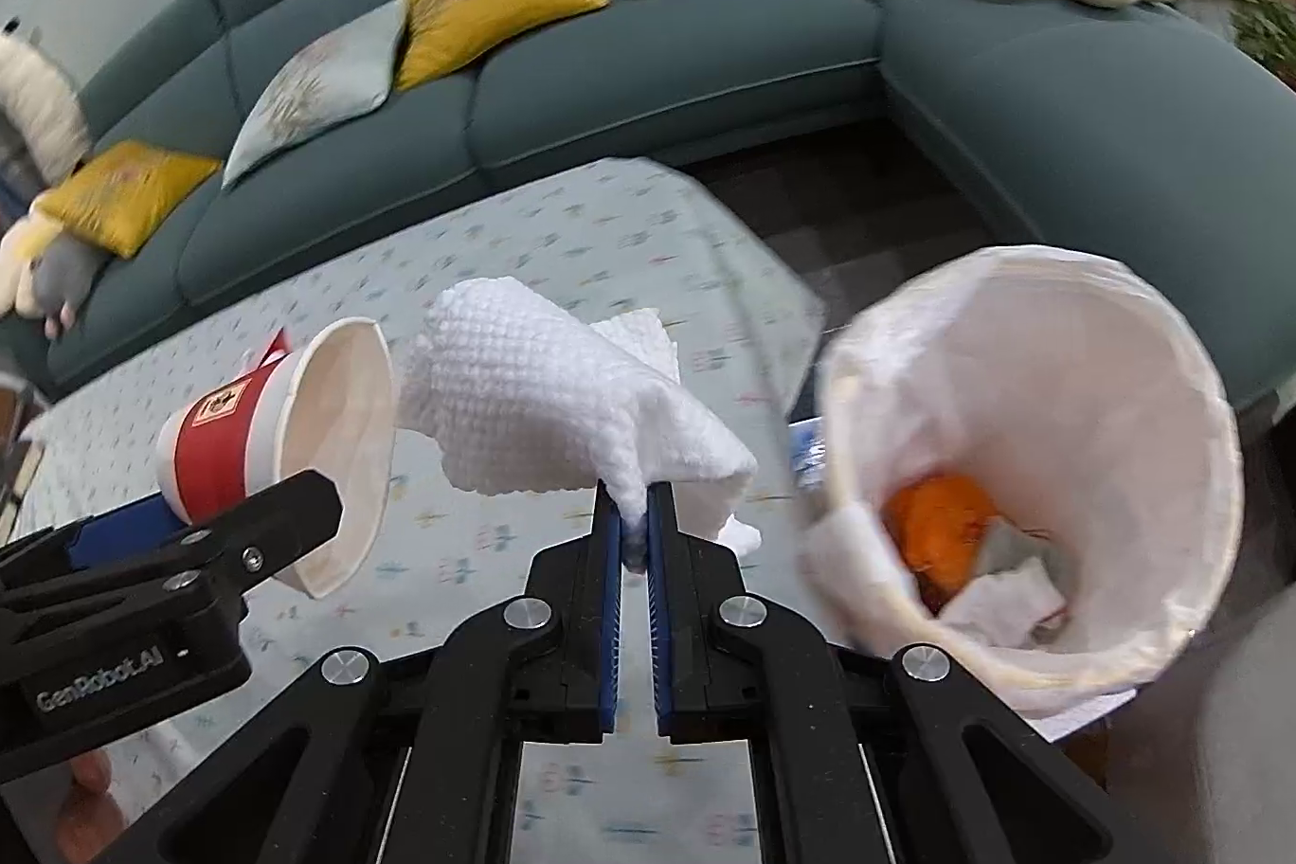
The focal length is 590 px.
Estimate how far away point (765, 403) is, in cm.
32.2
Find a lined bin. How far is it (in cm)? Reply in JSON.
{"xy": [1059, 332], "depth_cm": 30.9}
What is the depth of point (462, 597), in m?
0.287
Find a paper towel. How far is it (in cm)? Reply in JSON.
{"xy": [536, 398], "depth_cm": 12.0}
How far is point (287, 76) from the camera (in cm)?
97.0
